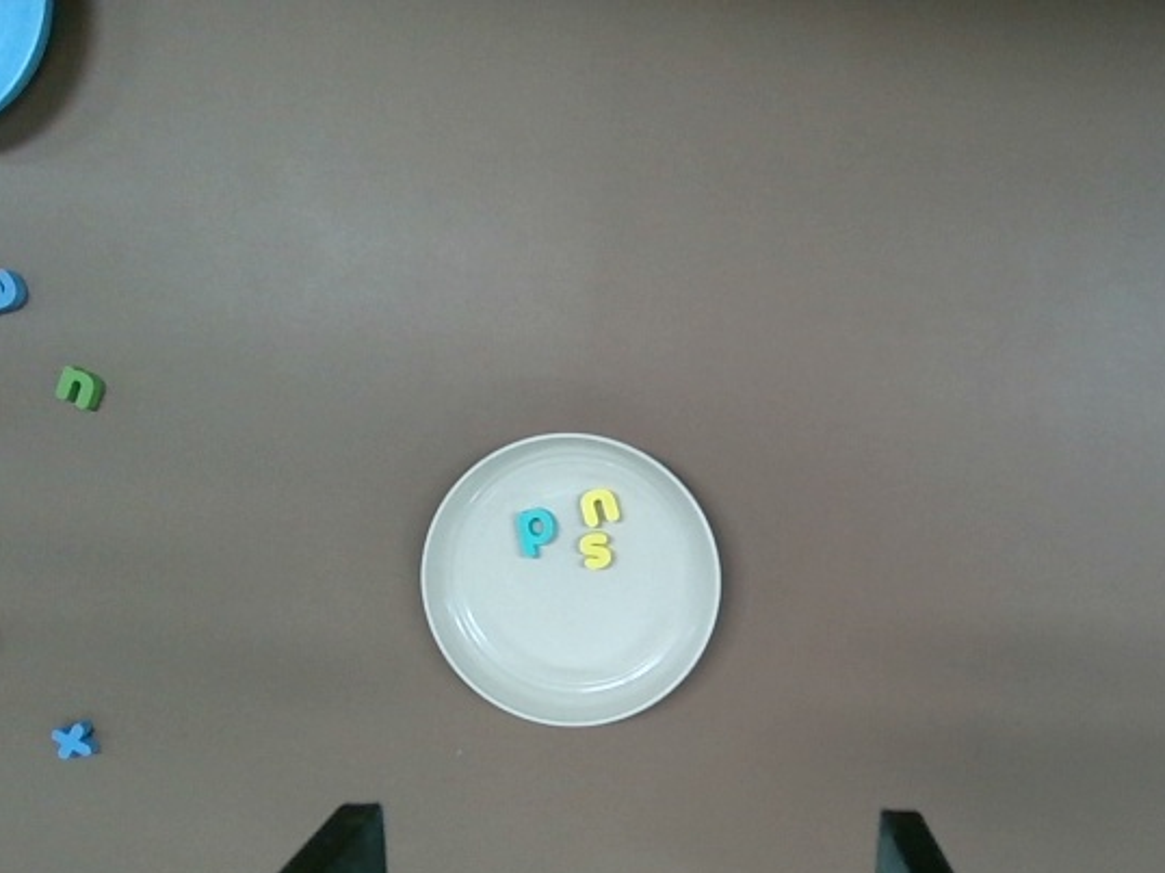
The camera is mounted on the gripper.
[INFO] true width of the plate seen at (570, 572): 199 mm
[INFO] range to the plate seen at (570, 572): 576 mm
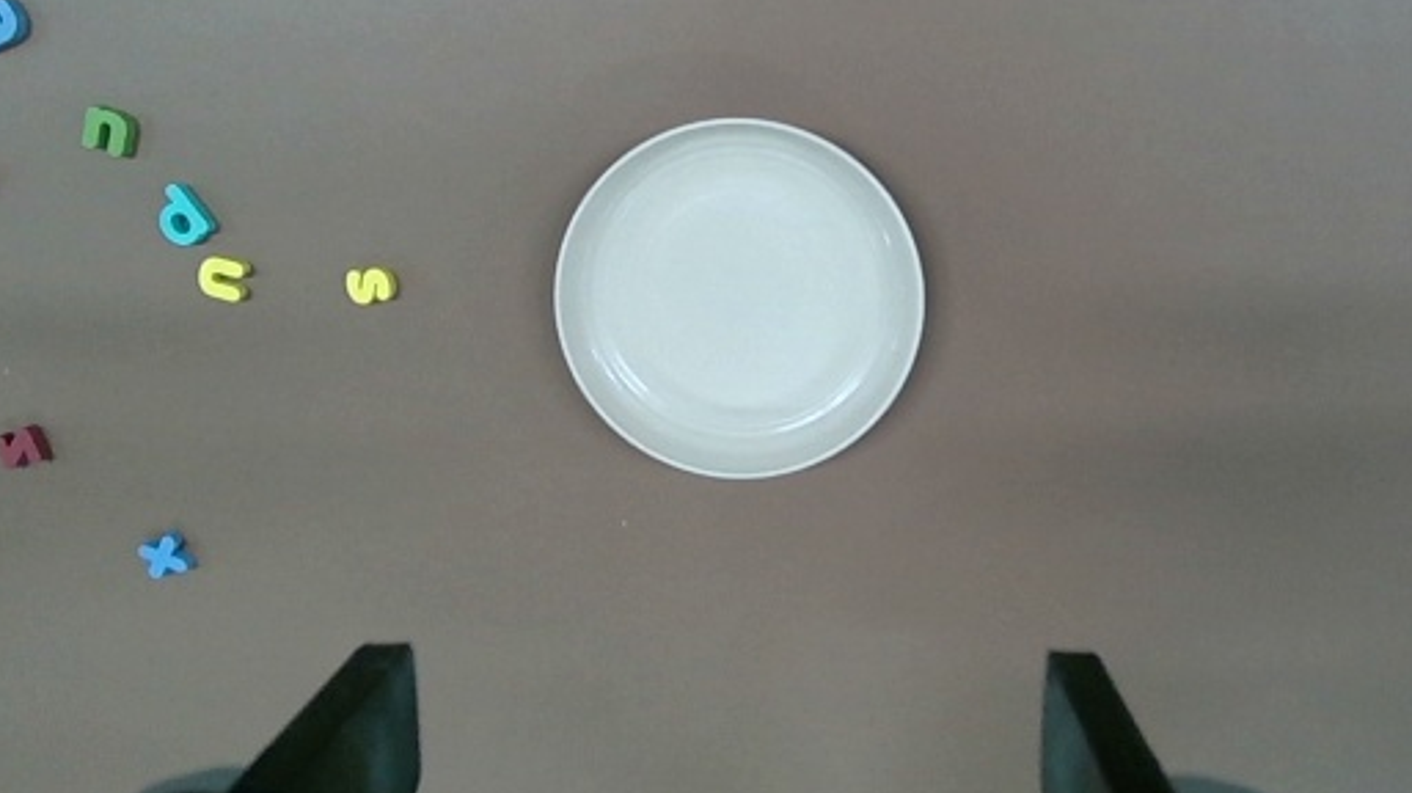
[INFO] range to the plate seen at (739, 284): 592 mm
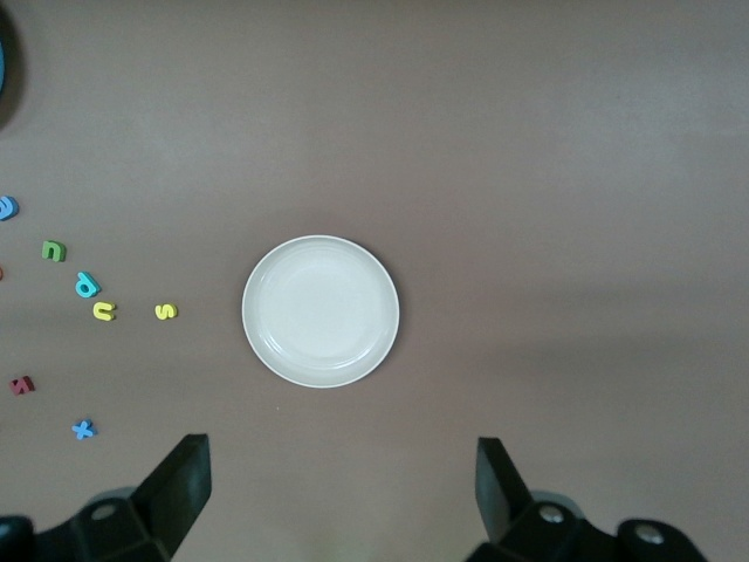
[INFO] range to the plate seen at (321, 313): 593 mm
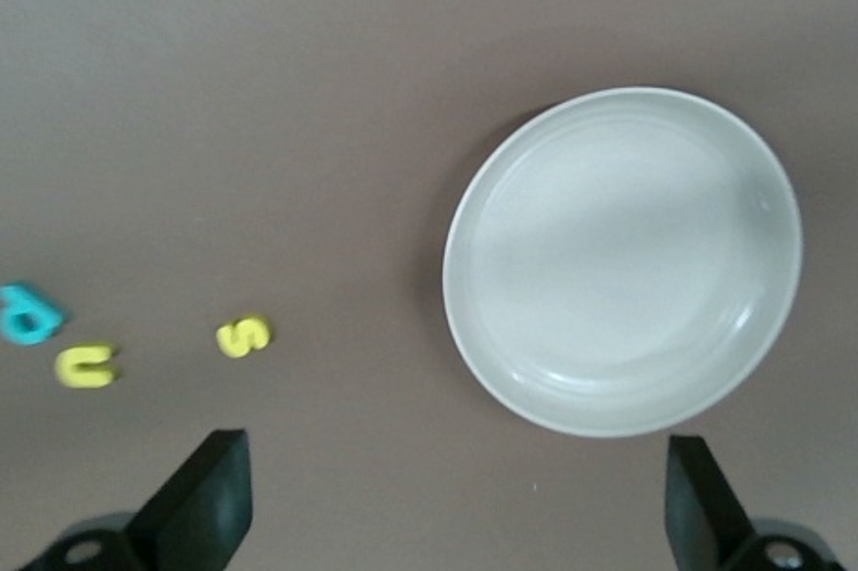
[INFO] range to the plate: 398 mm
